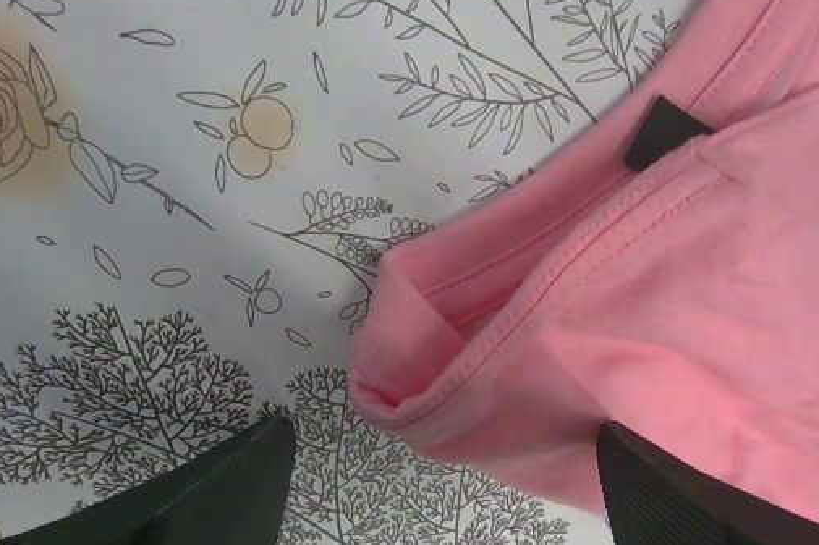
<question>If you stood where the camera is, facing the same way, which way, right or left, would you turn your head to look straight at the pink shirt seen at [758, 299]?</question>
<answer>right</answer>
<question>To blur out the part of the pink shirt seen at [758, 299] for privacy, which half of the image can stay sharp, left or right?</question>
<answer>left</answer>
<question>After a top-bottom mirror of this image, would the small black tag seen at [669, 126] sit in the left or right half?</question>
<answer>right</answer>
